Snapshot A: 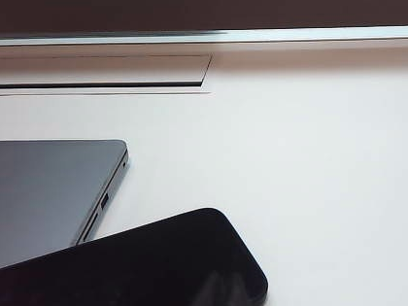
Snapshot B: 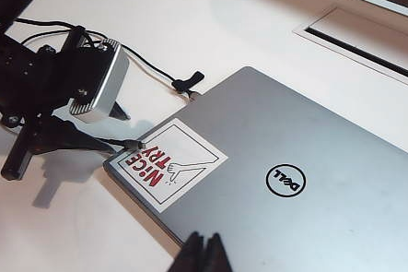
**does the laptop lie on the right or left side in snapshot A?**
left

